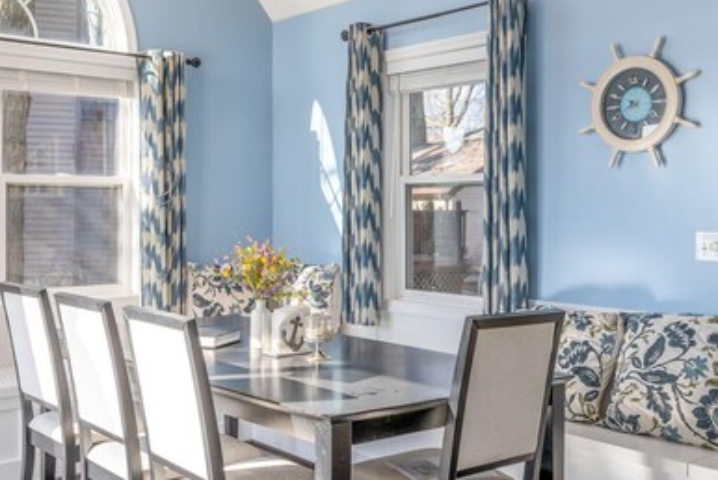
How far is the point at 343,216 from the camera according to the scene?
488 centimetres

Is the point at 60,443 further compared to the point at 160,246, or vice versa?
the point at 160,246

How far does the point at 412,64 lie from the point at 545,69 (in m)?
0.88

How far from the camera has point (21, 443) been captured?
375 centimetres

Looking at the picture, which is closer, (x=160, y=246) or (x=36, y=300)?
(x=36, y=300)

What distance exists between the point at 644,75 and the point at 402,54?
1459 mm

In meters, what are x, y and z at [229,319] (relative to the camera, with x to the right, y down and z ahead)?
(-0.57, 0.35, 3.92)

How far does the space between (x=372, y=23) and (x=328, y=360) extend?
2.39m

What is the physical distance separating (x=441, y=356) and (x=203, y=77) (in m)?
2.75

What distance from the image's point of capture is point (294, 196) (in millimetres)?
5436

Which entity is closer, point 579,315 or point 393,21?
point 579,315

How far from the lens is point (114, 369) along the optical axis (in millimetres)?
2741

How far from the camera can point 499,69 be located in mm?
3989

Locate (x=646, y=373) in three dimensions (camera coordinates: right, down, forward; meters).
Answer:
(1.04, 0.48, 3.26)

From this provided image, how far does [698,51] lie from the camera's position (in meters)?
3.42

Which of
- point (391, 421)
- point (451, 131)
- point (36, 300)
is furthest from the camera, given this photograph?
point (451, 131)

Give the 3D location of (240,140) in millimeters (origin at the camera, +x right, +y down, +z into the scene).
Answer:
(-729, -614, 5447)

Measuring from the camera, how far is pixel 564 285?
155 inches

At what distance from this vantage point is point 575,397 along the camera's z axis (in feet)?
11.2

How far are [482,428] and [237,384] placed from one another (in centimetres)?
74

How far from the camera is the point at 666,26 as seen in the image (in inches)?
139

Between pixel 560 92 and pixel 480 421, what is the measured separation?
6.31ft

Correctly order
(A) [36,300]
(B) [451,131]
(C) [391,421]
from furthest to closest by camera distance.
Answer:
(B) [451,131] > (A) [36,300] > (C) [391,421]
